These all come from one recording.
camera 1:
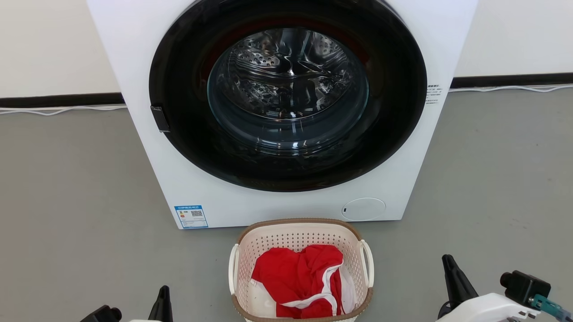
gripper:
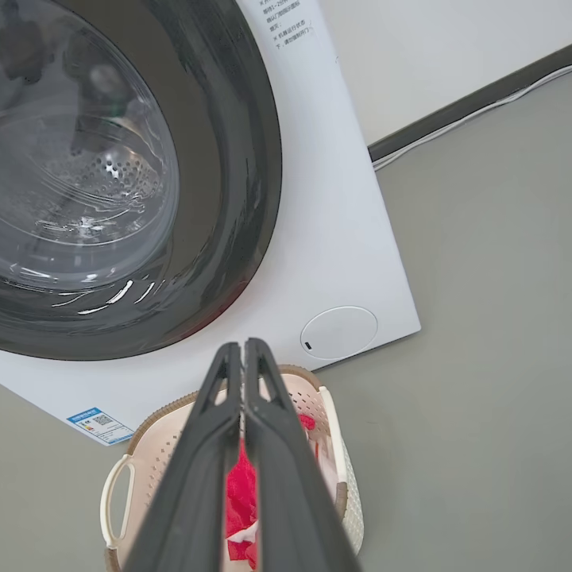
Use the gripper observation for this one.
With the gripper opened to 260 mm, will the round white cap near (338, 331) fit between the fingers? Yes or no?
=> Yes.
